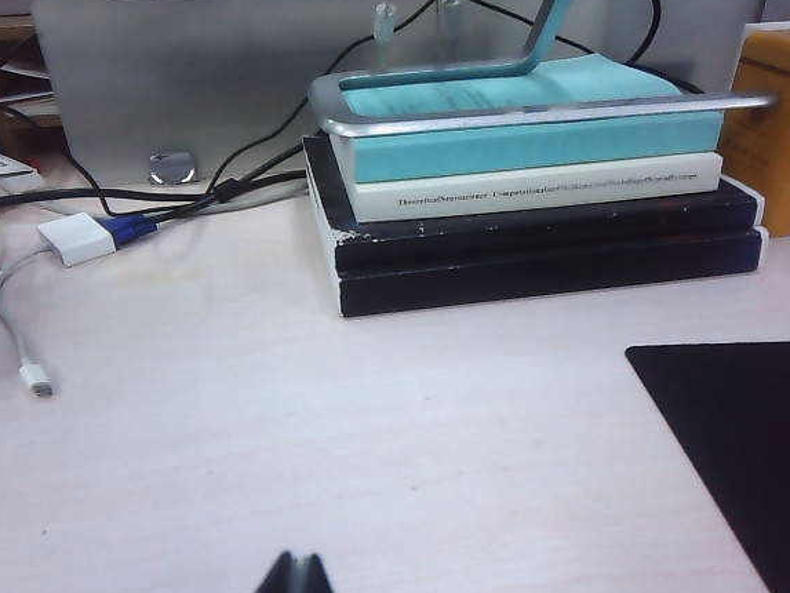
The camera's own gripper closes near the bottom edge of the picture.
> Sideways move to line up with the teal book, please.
Right: 1.7 cm.
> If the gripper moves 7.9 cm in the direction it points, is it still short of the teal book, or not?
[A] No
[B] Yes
[B]
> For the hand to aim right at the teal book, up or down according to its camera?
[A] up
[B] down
[A]
